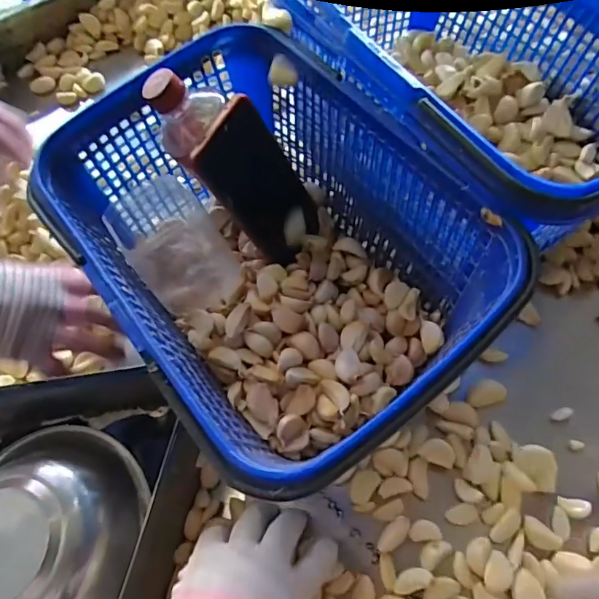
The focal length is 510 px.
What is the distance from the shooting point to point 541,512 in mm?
411

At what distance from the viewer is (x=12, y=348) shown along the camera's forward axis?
0.421 meters

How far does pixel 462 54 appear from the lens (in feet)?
1.774

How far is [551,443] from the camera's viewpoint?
1.465 feet

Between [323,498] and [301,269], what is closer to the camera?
[323,498]

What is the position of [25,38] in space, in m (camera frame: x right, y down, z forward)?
(-0.377, -0.360, 0.706)

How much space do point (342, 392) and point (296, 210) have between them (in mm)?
169

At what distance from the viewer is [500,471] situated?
0.419 m

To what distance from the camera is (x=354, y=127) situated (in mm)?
397

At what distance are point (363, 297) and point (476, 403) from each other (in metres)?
0.137

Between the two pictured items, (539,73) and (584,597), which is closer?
(584,597)

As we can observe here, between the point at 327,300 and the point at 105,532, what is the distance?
0.861ft

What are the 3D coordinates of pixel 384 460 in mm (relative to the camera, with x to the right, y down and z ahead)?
(71, 136, 430)

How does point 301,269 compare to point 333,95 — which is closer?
point 333,95

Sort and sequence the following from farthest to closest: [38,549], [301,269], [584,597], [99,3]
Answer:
[99,3], [301,269], [38,549], [584,597]

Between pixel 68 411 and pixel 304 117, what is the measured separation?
13.64 inches

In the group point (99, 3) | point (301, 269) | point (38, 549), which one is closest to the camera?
point (38, 549)

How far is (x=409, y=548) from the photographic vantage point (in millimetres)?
400

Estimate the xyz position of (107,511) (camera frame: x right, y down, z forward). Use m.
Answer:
(-0.155, 0.171, 0.413)

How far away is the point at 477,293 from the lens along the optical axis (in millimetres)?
374

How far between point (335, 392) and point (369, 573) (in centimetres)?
14.4

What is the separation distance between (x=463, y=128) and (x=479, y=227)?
6.5 cm

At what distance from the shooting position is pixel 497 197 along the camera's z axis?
325 mm
